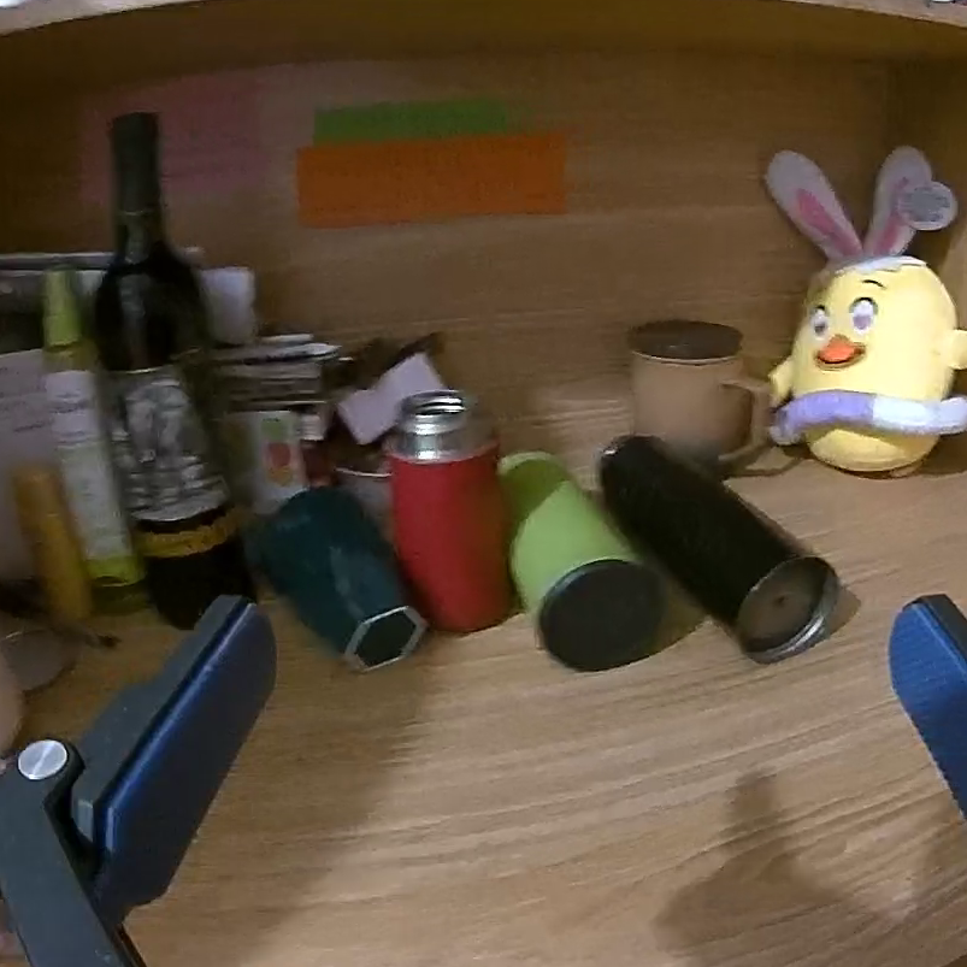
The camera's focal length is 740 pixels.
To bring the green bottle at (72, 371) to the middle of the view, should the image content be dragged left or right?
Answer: right
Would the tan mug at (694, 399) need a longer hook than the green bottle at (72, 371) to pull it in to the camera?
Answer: yes
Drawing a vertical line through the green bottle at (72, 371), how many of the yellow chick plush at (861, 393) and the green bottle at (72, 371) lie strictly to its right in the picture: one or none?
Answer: one
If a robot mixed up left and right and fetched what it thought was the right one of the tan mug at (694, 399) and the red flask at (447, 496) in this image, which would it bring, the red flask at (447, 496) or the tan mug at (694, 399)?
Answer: the red flask
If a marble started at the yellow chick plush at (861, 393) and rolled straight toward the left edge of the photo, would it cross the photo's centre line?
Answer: yes
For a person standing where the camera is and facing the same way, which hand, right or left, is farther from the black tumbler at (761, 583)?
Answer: left
